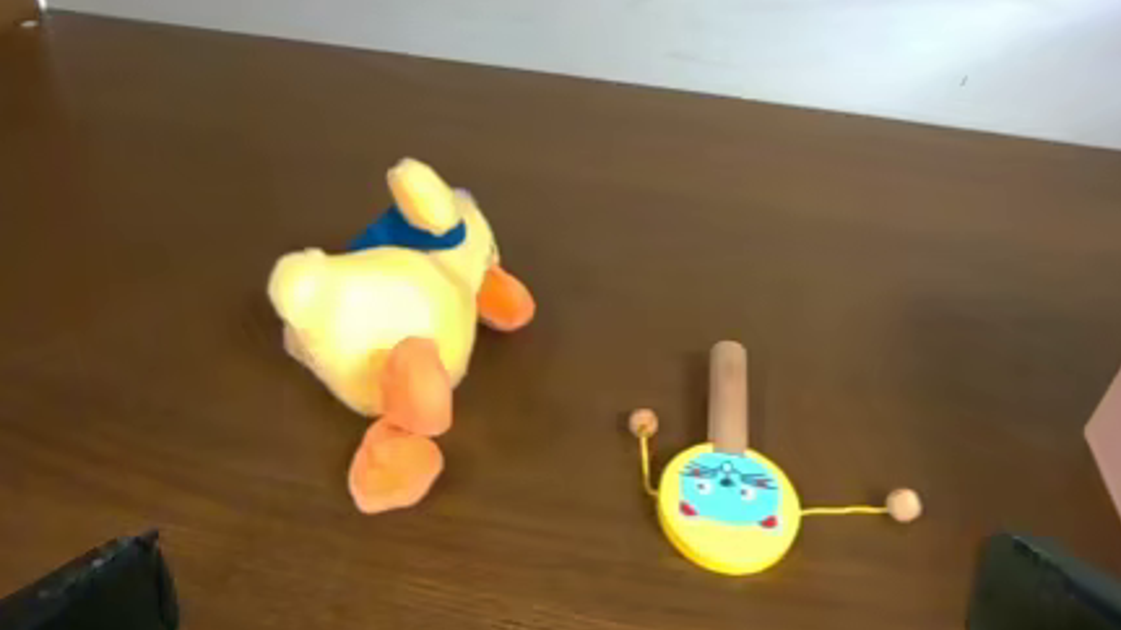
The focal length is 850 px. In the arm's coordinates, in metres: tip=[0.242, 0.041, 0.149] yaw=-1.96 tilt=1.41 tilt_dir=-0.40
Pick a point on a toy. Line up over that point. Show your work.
Toy: at (381, 305)
Going straight down, the gripper lands: below the picture
Offset right in the picture ≈ -0.063 m
Offset up in the picture ≈ 0.184 m
Picture right, in the arm's axes = (cos(yaw), sin(yaw)) = (cos(-1.96), sin(-1.96)) = (-0.379, -0.925)
Picture up, in the arm's axes = (-sin(yaw), cos(yaw)) = (0.925, -0.379)
Move = offset right × picture right + offset up × picture up = -0.063 × (-0.379, -0.925) + 0.184 × (0.925, -0.379) = (0.194, -0.011) m
Goal = tip + move = (0.242, 0.041) + (0.194, -0.011) = (0.436, 0.030) m
Distance to move = √(0.194² + (-0.011)²) = 0.194 m
Already lined up (within 0.02 m)? 0.194 ≥ 0.02, so no
